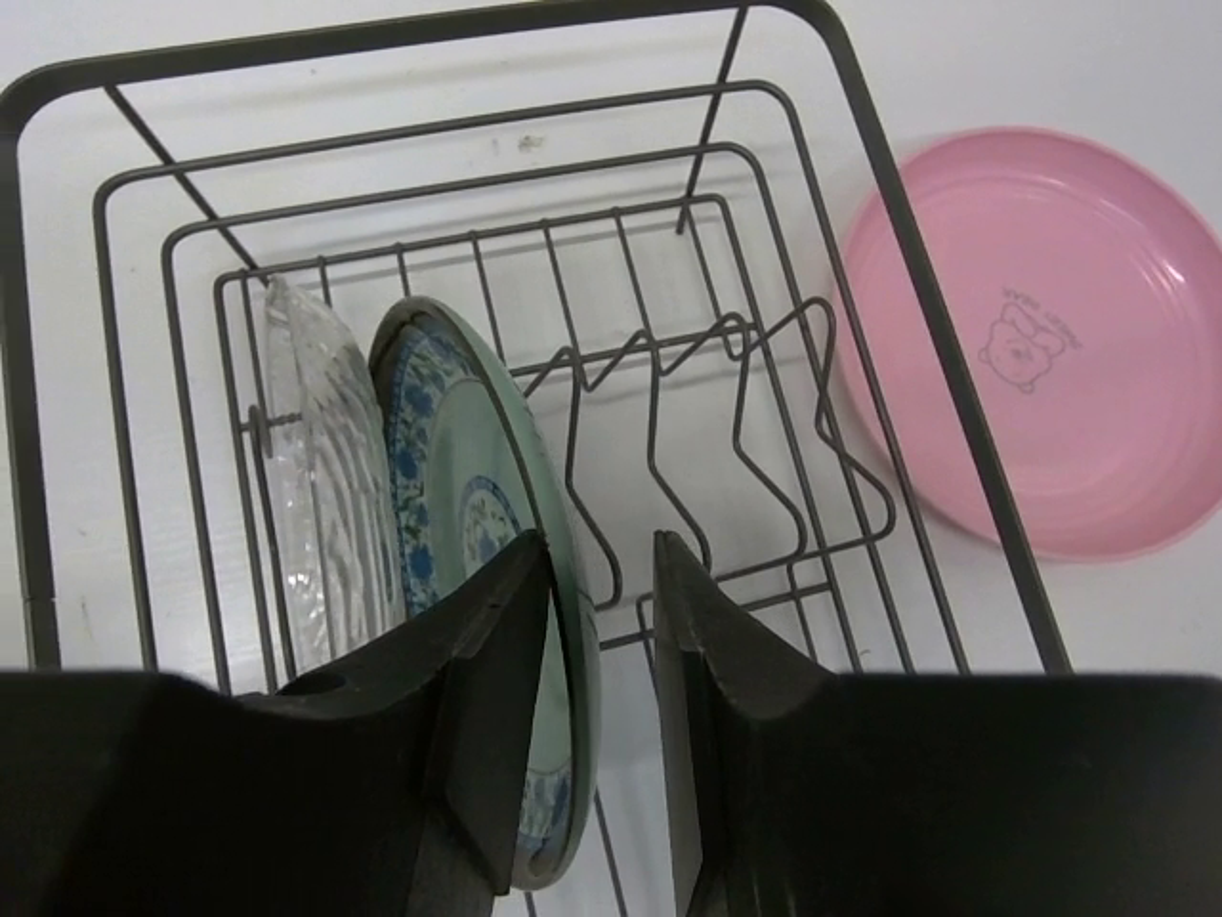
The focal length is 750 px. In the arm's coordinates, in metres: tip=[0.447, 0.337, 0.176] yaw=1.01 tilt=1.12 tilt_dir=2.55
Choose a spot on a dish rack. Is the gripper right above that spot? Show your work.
Dish rack: pixel (655, 285)
Spot straight below the gripper: (590, 595)
Offset right in the image ≈ 0.028 m
Offset up in the image ≈ 0.134 m
Image right, in the arm's axes = (cos(yaw), sin(yaw)) = (cos(1.01), sin(1.01)) = (0.532, 0.847)
Image up, in the arm's axes = (-sin(yaw), cos(yaw)) = (-0.847, 0.532)
Move = offset right * image right + offset up * image up = 0.028 * (0.532, 0.847) + 0.134 * (-0.847, 0.532) = (-0.099, 0.095) m
Target = tip + move = (0.447, 0.337) + (-0.099, 0.095) = (0.348, 0.432) m
Length of the move = sqrt((-0.099)^2 + 0.095^2) = 0.137 m
Lined up (within 0.02 m)? 0.137 >= 0.02, so no
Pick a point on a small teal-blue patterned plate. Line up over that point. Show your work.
Small teal-blue patterned plate: pixel (464, 447)
Spot straight below the gripper: (590, 595)
Offset right in the image ≈ -0.034 m
Offset up in the image ≈ 0.031 m
Image right, in the arm's axes = (cos(yaw), sin(yaw)) = (cos(1.01), sin(1.01)) = (0.532, 0.847)
Image up, in the arm's axes = (-sin(yaw), cos(yaw)) = (-0.847, 0.532)
Move = offset right * image right + offset up * image up = -0.034 * (0.532, 0.847) + 0.031 * (-0.847, 0.532) = (-0.044, -0.012) m
Target = tip + move = (0.447, 0.337) + (-0.044, -0.012) = (0.403, 0.325) m
Length of the move = sqrt((-0.044)^2 + (-0.012)^2) = 0.046 m
Lined up to begin with (within 0.02 m)? 0.046 >= 0.02, so no
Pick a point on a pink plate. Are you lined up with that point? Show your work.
Pink plate: pixel (1079, 272)
Spot straight below the gripper: (590, 595)
Offset right in the image ≈ 0.231 m
Offset up in the image ≈ 0.152 m
Image right, in the arm's axes = (cos(yaw), sin(yaw)) = (cos(1.01), sin(1.01)) = (0.532, 0.847)
Image up, in the arm's axes = (-sin(yaw), cos(yaw)) = (-0.847, 0.532)
Move = offset right * image right + offset up * image up = 0.231 * (0.532, 0.847) + 0.152 * (-0.847, 0.532) = (-0.006, 0.277) m
Target = tip + move = (0.447, 0.337) + (-0.006, 0.277) = (0.441, 0.614) m
Length of the move = sqrt((-0.006)^2 + 0.277^2) = 0.277 m
Lined up (within 0.02 m)? 0.277 >= 0.02, so no
